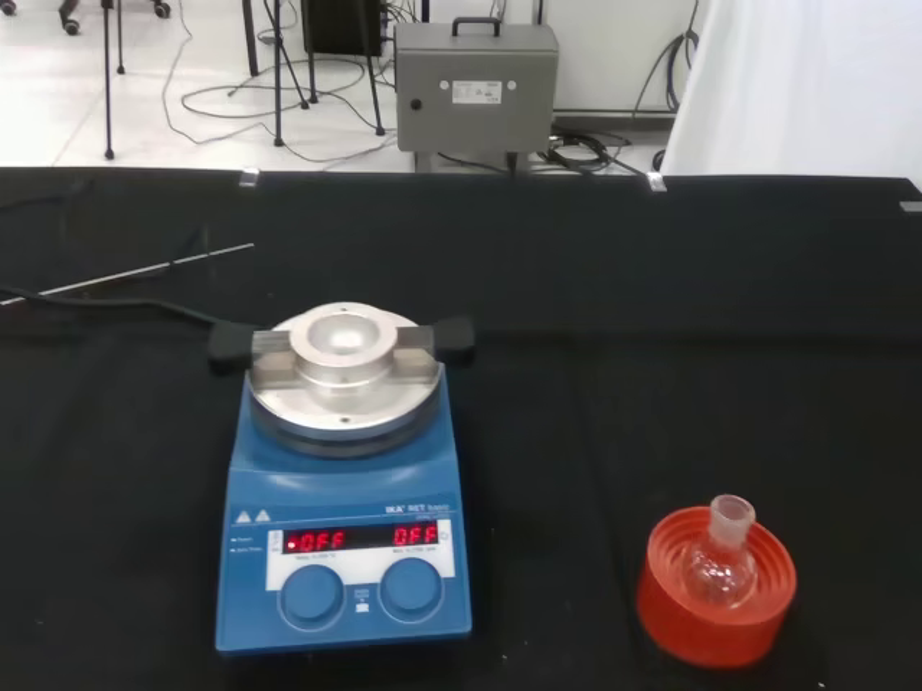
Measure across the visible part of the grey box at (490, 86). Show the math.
Actual size ≈ 39.8 cm
Opposite edges: (398, 86), (553, 86)
Apparent size = 553 - 398 = 155 px
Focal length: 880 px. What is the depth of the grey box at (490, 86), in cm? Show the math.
Distance from the camera = focal length * actual size / apparent size = 880 * 39.8 / 155 = 226.0 cm
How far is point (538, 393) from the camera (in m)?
0.769
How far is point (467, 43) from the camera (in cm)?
222.7
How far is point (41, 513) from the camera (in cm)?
64.2
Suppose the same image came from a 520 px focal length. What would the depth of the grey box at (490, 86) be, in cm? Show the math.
Distance from the camera = focal length * actual size / apparent size = 520 * 39.8 / 155 = 133.5 cm
